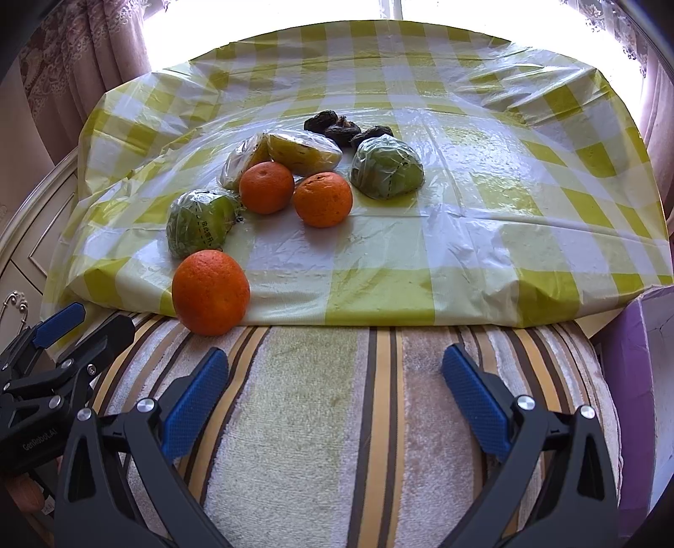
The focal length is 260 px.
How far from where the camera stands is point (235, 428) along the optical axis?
9.2cm

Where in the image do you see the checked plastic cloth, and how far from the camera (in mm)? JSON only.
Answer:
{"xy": [485, 236], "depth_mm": 153}

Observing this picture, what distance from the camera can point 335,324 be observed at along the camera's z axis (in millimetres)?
132

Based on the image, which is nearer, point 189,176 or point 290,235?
point 290,235

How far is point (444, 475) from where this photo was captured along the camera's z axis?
0.072 meters

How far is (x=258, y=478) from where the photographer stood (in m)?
0.076

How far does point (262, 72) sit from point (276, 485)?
65.8 centimetres

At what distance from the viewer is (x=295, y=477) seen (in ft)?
0.253

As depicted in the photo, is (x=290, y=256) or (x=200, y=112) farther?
(x=200, y=112)

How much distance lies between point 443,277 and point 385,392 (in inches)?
2.87

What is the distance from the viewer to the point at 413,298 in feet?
0.442

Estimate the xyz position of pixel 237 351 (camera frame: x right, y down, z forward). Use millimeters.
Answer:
(-50, 38, 123)

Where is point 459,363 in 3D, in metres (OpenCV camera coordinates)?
(0.051, 0.035, 0.094)

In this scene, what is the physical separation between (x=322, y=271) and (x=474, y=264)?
0.092m

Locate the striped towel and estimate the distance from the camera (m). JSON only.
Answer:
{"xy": [320, 422], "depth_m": 0.095}

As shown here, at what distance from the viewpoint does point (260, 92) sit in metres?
0.429

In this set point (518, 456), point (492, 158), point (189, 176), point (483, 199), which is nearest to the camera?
point (518, 456)

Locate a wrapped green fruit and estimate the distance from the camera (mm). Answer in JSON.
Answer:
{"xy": [198, 221], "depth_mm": 159}

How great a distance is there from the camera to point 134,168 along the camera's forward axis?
337 millimetres

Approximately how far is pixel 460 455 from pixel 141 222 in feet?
1.049
